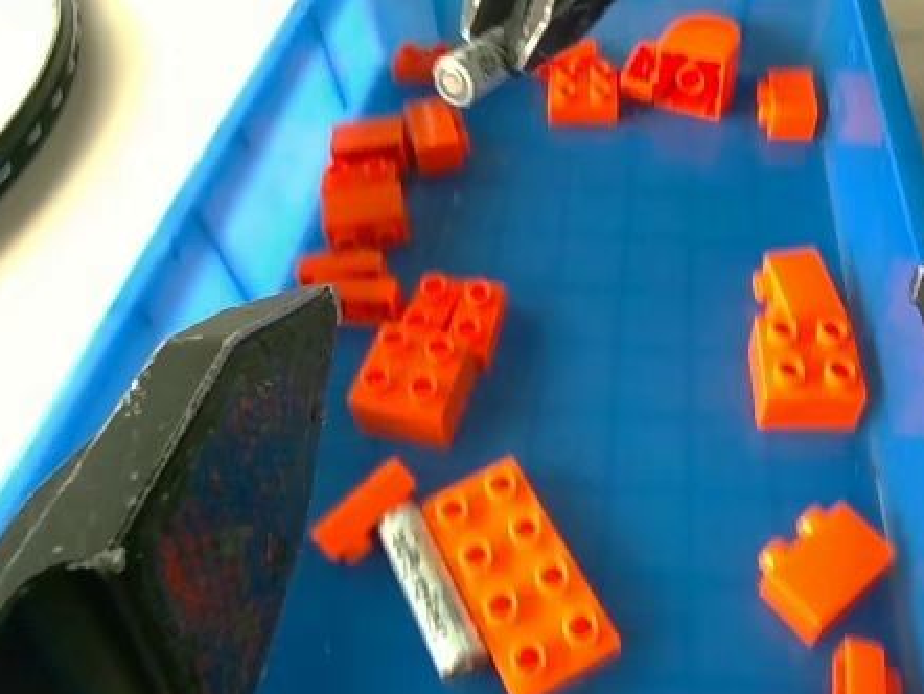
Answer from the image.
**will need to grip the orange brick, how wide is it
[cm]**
approx. 3.0 cm

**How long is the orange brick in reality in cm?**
approx. 6.2 cm

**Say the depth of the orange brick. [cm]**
approx. 21.9 cm

